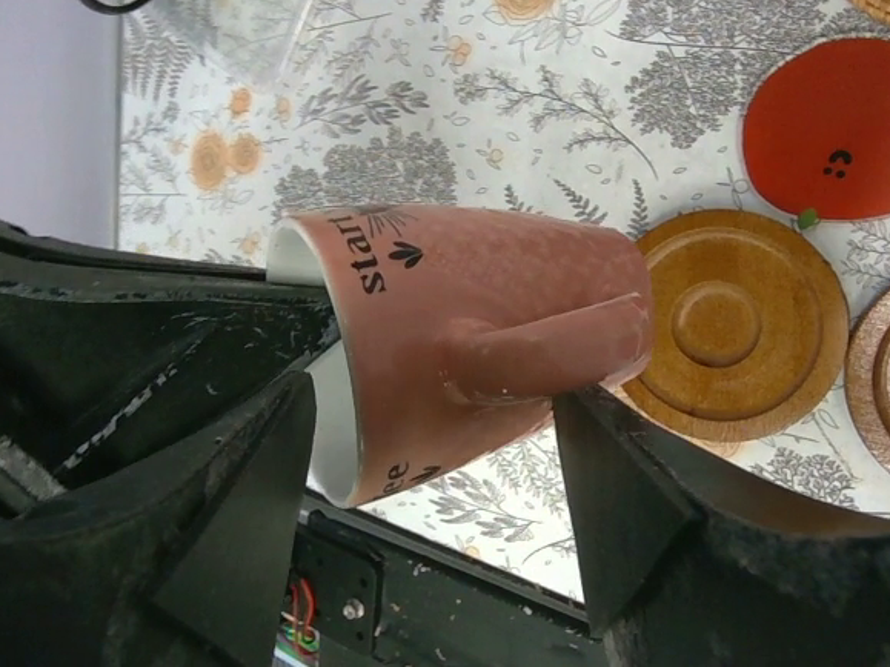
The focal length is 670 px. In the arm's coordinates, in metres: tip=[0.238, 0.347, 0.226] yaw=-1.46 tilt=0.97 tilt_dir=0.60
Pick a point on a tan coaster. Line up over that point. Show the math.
Tan coaster: at (749, 305)
Spot straight below the gripper: (433, 387)
Offset right in the picture ≈ 0.030 m
Offset up in the picture ≈ 0.009 m
Picture right, in the arm's axes = (cos(yaw), sin(yaw)) = (cos(-1.46), sin(-1.46)) = (0.111, -0.994)
Picture up, in the arm's axes = (-sin(yaw), cos(yaw)) = (0.994, 0.111)
Move = offset right · picture right + offset up · picture up = 0.030 · (0.111, -0.994) + 0.009 · (0.994, 0.111) = (0.012, -0.029) m
New position = tip + move = (0.238, 0.347) + (0.012, -0.029) = (0.250, 0.318) m
Length of the move = √(0.012² + (-0.029)²) = 0.031 m
Lined up before moving (within 0.02 m)? 0.031 ≥ 0.02, so no
